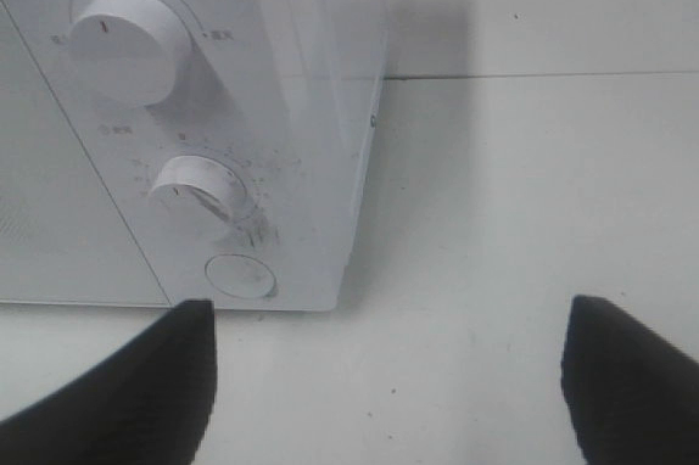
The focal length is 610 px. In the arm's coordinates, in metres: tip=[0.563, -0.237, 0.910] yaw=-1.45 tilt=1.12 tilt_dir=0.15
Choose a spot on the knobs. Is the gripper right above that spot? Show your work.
Knobs: at (123, 37)
Spot straight below the gripper: below the picture
Offset right in the picture ≈ -0.087 m
Offset up in the picture ≈ 0.114 m
Picture right, in the arm's axes = (cos(yaw), sin(yaw)) = (cos(-1.45), sin(-1.45)) = (0.121, -0.993)
Picture up, in the arm's axes = (-sin(yaw), cos(yaw)) = (0.993, 0.121)
Move = offset right · picture right + offset up · picture up = -0.087 · (0.121, -0.993) + 0.114 · (0.993, 0.121) = (0.103, 0.100) m
New position = tip + move = (0.563, -0.237) + (0.103, 0.100) = (0.666, -0.137) m
Length of the move = √(0.103² + 0.100²) = 0.144 m
Lined up (within 0.02 m)? 0.144 ≥ 0.02, so no
